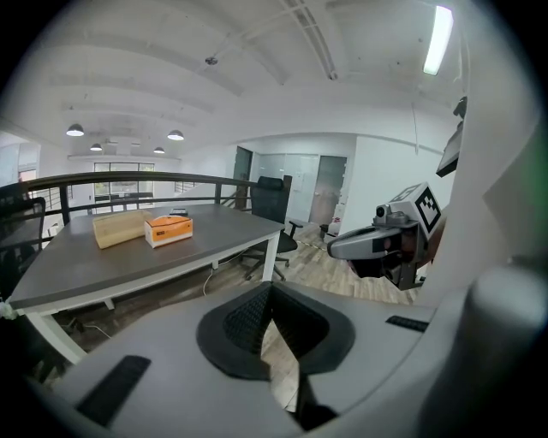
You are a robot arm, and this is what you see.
point x=193, y=275 depth value: 3.9 feet.
point x=194, y=125 behind point x=363, y=174 (depth): 6.8 feet.
point x=238, y=192 or point x=279, y=204 in front: Point x=279, y=204.
camera-to-point x=309, y=266 distance: 5.5 feet.
measured depth of point x=283, y=119: 8.0 feet.
